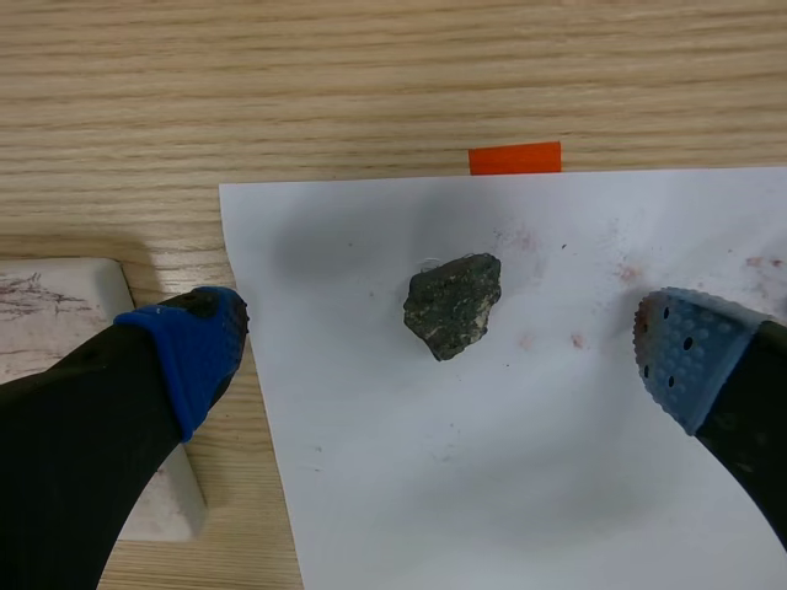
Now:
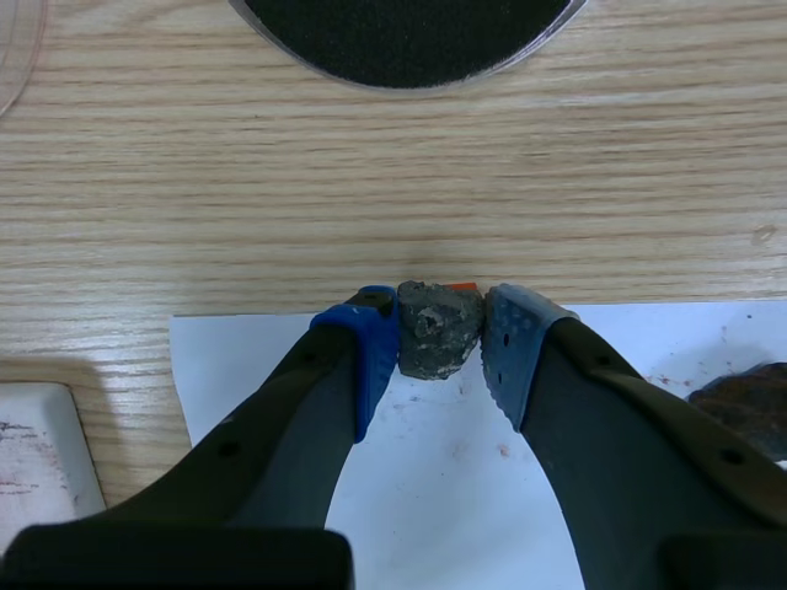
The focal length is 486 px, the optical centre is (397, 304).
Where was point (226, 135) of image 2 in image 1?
out of view
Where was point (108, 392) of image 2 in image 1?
[158, 269]
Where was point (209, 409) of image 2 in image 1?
[262, 289]
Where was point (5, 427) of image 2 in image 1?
[60, 299]
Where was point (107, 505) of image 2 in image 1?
hidden
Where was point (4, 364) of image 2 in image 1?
[55, 239]
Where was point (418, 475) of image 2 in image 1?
[482, 365]
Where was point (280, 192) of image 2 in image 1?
[339, 30]
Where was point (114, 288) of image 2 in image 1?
[160, 152]
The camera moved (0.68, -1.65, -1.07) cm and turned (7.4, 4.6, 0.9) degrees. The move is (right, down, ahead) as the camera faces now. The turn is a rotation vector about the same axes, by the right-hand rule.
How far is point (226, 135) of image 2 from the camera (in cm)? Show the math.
In image 1: out of view, so can't triangulate
Depth by eye ≈ 11.1 cm
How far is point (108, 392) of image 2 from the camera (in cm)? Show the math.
In image 1: (158, 269)
Lens distortion: small
Without the rotation = (158, 269) rotated by (-7.4, -4.6, -0.9) degrees = (107, 336)
Shift in y = 336 - 392 = -56 px
Pixels from centre = 336 - 304 = 32 px
Depth = (focal length · move down - pixels from centre · move ahead) / shift = (486 · (-1.65) - 32 · (-1.07)) / (-56) = (-801.9 - (-34.24)) / (-56) = -767.66 / (-56) = 13.7 cm
